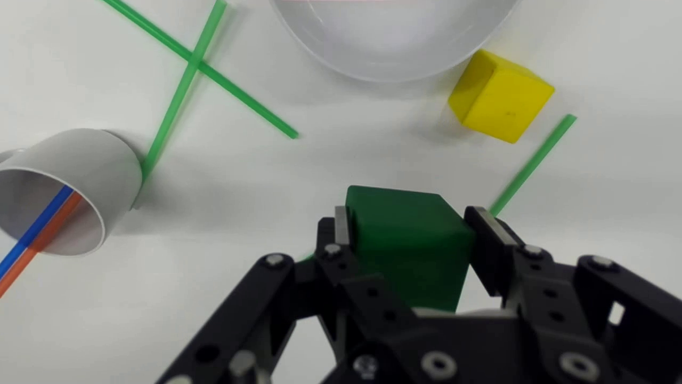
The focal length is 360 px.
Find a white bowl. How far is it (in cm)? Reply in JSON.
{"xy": [389, 40], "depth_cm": 28.6}
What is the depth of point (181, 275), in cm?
46.1
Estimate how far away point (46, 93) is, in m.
0.331
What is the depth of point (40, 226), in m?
0.300
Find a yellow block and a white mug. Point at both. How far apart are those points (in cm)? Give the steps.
Yellow block: pixel (501, 95), depth ≈ 27.1 cm
White mug: pixel (83, 159), depth ≈ 29.7 cm
Offset in the image plane ≈ 33.1 cm
Depth offset = 29.7 - 27.1 = 2.6 cm
Total distance = √(offset in the image plane² + depth offset²) = √(33.1² + 2.6²) = 33.2 cm
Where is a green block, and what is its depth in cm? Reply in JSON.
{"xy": [413, 236], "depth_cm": 15.0}
